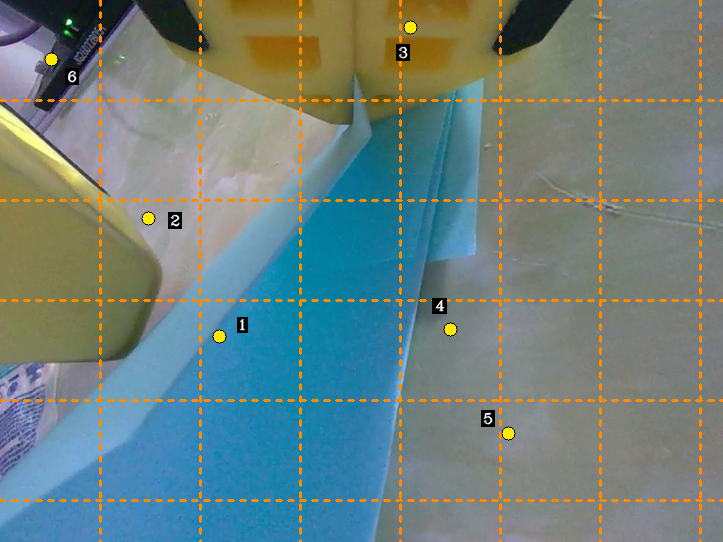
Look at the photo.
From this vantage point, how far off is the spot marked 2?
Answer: 15.5 cm
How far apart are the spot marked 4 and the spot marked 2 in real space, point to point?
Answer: 12.7 cm
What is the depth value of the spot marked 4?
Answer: 6.6 cm
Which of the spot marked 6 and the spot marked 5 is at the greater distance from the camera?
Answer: the spot marked 6
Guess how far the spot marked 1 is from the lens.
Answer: 9.8 cm
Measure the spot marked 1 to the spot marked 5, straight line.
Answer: 6.4 cm
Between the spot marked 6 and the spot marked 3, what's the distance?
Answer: 42.6 cm
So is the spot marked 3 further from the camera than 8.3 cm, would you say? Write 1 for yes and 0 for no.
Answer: 0
